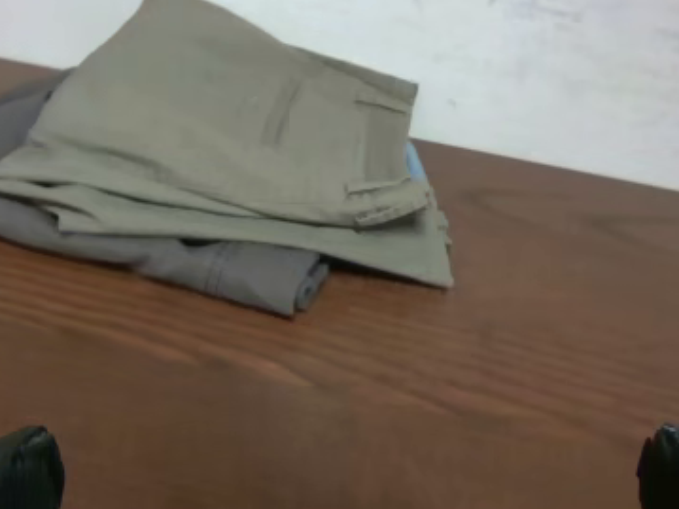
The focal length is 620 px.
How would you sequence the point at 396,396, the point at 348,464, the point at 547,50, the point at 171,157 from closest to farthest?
the point at 348,464 < the point at 396,396 < the point at 171,157 < the point at 547,50

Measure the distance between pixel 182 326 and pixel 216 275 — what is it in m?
0.03

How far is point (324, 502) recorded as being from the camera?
26.5 centimetres

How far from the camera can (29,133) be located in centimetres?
38.7

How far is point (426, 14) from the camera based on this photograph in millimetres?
534

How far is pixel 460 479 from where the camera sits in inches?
11.23

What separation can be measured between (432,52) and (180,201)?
298mm

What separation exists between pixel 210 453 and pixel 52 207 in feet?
0.58

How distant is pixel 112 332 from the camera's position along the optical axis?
33.0 centimetres

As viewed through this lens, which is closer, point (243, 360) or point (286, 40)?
point (243, 360)

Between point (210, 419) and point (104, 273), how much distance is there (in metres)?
0.13

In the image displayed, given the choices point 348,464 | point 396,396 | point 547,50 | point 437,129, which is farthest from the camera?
point 437,129

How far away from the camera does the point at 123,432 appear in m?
0.28

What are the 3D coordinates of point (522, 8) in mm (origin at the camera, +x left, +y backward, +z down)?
(-158, -521, -212)

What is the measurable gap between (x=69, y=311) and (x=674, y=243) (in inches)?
18.15

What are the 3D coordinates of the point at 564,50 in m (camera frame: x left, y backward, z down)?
(-0.200, -0.535, -0.181)

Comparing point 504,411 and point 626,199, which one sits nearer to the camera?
point 504,411

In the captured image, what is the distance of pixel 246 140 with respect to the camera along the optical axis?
1.373 feet

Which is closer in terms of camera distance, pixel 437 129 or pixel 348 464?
pixel 348 464

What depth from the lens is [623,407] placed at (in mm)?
338

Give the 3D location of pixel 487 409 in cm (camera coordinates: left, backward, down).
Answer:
(-7.8, -32.3, 8.2)

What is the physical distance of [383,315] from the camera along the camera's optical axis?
0.38 m

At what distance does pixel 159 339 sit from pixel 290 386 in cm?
7.6
